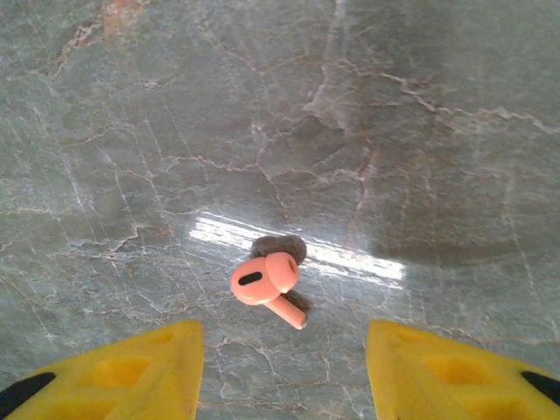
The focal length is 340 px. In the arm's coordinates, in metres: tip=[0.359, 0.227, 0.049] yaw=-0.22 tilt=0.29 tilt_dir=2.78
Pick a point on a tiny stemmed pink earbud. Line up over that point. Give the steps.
Tiny stemmed pink earbud: pixel (261, 279)
Spot straight below the gripper: (308, 276)
Gap right in the picture ≈ -0.013 m
Gap up in the picture ≈ 0.003 m
Picture right, in the arm's axes = (cos(yaw), sin(yaw)) = (cos(-0.22), sin(-0.22)) = (0.976, -0.218)
Picture up, in the arm's axes = (-sin(yaw), cos(yaw)) = (0.218, 0.976)
Move = gap right × picture right + gap up × picture up = -0.013 × (0.976, -0.218) + 0.003 × (0.218, 0.976) = (-0.012, 0.006) m
Goal = tip + move = (0.359, 0.227) + (-0.012, 0.006) = (0.347, 0.233) m
Length of the move = √((-0.012)² + 0.006²) = 0.013 m
Already lined up (within 0.02 m)? 0.013 < 0.02, so yes
